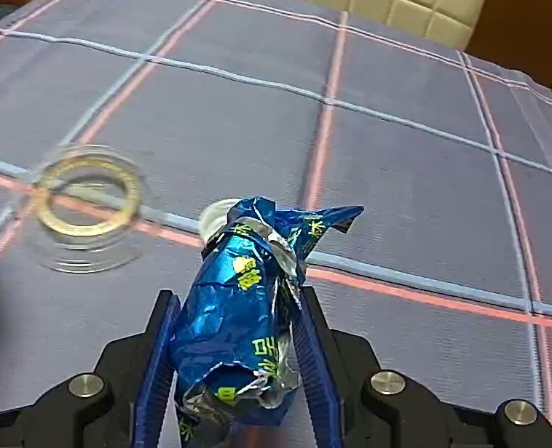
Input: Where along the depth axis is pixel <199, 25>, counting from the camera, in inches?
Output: 15.6 inches
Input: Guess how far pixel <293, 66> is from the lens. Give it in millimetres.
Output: 371 millimetres
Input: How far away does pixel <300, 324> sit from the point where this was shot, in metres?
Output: 0.106 metres
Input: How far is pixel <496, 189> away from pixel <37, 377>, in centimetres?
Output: 32.1 centimetres
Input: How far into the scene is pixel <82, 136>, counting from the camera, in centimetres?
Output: 26.3 centimetres
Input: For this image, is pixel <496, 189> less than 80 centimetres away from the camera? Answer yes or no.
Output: Yes
